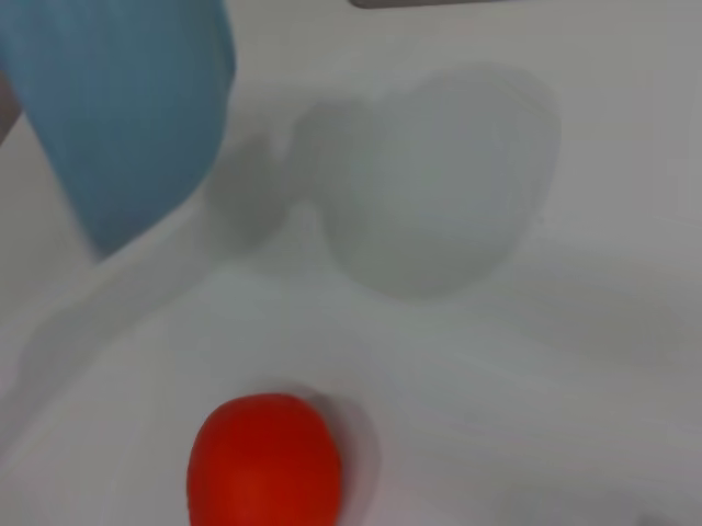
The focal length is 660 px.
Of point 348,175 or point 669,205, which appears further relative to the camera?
point 348,175

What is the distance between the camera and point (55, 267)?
544 mm

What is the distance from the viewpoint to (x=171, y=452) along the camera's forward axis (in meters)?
0.383

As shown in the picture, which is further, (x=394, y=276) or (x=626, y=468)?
(x=394, y=276)

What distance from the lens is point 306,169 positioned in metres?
0.437

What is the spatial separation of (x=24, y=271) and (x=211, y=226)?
0.210 meters

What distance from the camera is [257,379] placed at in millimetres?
374

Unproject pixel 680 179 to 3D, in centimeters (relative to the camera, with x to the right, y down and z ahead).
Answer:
(14.4, -3.8, 30.0)

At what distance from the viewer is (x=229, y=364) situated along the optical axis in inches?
15.41

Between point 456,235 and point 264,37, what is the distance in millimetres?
283

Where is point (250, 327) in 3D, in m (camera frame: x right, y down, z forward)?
(-0.064, 0.037, 0.397)

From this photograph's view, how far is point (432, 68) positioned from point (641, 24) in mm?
122

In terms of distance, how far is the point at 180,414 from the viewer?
0.393 m

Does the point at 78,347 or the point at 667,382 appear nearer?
the point at 667,382

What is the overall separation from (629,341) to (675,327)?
0.018 m

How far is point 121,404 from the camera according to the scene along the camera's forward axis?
16.73 inches

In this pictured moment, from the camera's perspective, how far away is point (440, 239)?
1.161 feet

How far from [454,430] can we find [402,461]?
0.029 m

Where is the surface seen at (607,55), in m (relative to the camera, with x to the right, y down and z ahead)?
(0.131, -0.110, 0.352)

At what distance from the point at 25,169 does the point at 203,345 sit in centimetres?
36.9

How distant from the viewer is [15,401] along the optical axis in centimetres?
48.7

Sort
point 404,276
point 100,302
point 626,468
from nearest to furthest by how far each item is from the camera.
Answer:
point 626,468 → point 404,276 → point 100,302

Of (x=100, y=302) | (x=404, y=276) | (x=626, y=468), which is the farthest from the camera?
(x=100, y=302)
